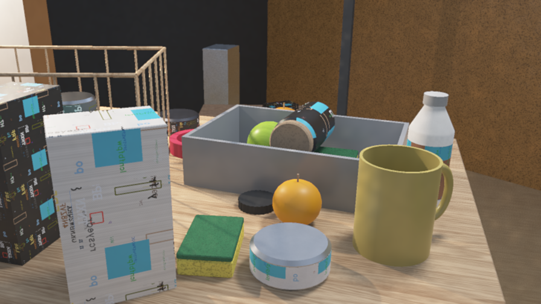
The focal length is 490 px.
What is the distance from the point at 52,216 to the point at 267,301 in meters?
0.269

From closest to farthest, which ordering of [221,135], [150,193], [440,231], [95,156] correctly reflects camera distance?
[95,156]
[150,193]
[440,231]
[221,135]

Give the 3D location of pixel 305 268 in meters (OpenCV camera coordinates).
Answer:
(0.033, 0.112, 0.467)

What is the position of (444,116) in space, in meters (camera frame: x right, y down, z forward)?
(0.222, -0.045, 0.618)

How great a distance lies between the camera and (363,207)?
526 mm

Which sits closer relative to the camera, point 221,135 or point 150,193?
point 150,193

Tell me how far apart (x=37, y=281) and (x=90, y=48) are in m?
0.450

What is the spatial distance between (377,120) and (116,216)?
1.599 feet

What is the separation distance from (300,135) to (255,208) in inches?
4.68

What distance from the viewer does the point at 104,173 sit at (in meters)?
0.413

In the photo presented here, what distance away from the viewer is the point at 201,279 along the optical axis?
49.5cm

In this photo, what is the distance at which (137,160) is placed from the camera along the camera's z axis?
422mm

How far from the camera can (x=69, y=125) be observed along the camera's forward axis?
0.415 meters

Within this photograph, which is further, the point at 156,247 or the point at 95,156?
the point at 156,247

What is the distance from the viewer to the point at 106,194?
41.9 cm

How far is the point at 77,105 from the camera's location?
0.736 metres

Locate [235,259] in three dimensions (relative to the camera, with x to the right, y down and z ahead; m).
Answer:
(-0.037, 0.112, 0.509)

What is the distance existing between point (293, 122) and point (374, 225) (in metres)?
0.205

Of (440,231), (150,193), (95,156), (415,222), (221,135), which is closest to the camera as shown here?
(95,156)

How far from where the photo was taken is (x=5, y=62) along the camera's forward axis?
3.537 feet

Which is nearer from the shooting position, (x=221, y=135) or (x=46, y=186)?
(x=46, y=186)

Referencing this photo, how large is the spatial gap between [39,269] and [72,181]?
16.2cm

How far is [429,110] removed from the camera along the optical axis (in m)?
0.620
